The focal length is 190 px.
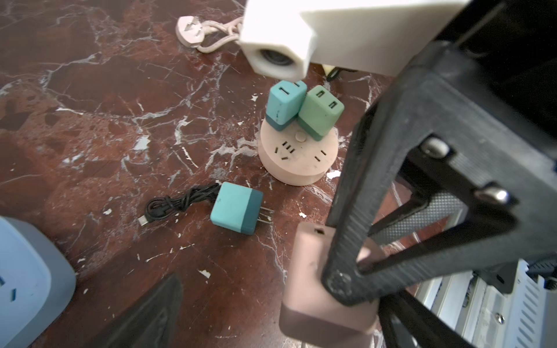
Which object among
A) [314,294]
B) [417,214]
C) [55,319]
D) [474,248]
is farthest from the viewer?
[55,319]

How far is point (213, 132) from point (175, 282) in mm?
194

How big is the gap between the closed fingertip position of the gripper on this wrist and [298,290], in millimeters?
13

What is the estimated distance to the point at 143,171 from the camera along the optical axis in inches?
8.56

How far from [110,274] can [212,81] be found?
24.8 centimetres

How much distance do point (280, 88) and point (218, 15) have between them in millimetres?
263

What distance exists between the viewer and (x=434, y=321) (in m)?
0.064

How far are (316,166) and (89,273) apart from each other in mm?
238

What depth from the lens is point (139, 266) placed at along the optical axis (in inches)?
7.15

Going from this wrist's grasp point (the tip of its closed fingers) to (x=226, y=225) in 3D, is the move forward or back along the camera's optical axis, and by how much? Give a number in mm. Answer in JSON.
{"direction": "forward", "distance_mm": 98}

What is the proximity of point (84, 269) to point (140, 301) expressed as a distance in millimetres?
158

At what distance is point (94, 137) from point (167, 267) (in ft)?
0.539

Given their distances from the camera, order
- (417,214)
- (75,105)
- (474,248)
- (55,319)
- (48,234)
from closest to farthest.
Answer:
(474,248) < (417,214) < (55,319) < (48,234) < (75,105)

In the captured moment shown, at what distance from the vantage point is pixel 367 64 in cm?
9.9

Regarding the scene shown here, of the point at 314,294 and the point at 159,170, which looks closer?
the point at 314,294

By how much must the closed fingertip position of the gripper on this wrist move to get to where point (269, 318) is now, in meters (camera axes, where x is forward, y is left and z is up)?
(0.089, 0.007, -0.079)

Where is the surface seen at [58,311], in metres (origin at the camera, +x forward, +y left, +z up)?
(0.152, 0.171, -0.101)

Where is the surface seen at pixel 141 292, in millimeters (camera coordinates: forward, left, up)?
(174, 121, -100)

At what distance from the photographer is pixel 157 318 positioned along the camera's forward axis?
7.8cm

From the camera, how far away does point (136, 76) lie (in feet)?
0.875

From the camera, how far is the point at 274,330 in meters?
0.182

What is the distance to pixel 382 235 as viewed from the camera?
0.356 feet

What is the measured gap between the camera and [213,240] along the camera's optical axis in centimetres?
20.3

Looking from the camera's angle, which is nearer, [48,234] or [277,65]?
[277,65]

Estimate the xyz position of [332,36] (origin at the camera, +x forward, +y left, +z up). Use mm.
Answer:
(89, -26, 59)

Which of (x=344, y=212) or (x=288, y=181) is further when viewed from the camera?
(x=288, y=181)

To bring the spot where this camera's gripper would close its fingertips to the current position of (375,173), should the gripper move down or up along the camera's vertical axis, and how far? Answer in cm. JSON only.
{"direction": "up", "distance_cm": 5.0}
